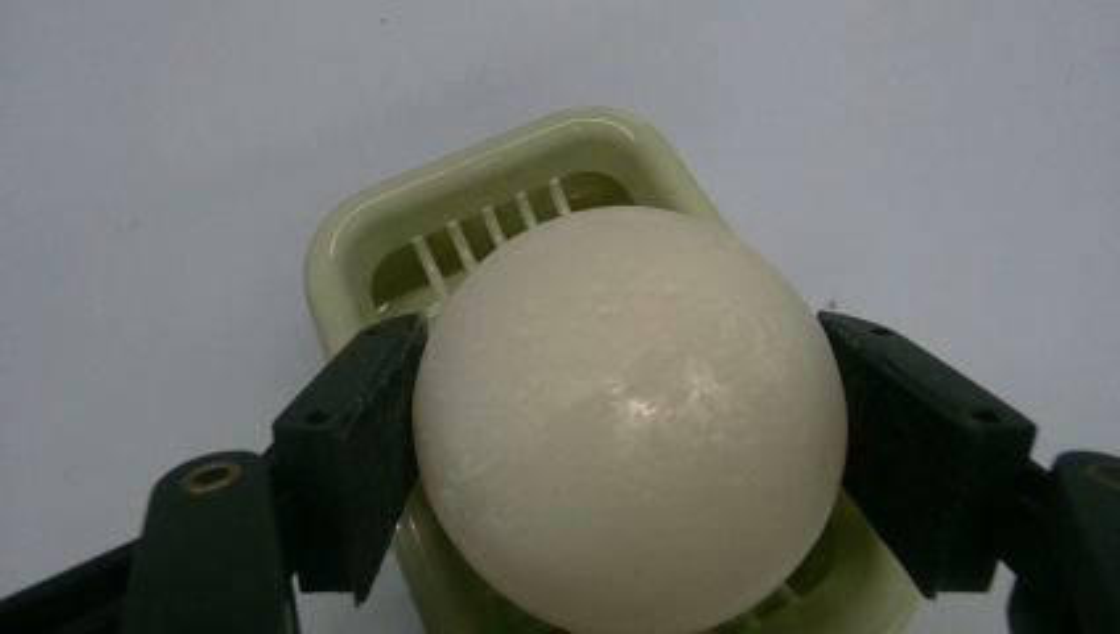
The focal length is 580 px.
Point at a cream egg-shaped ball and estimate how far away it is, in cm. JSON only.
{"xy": [627, 405], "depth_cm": 7.2}
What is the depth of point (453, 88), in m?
0.174
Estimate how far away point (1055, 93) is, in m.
0.172
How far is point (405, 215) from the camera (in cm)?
12.6
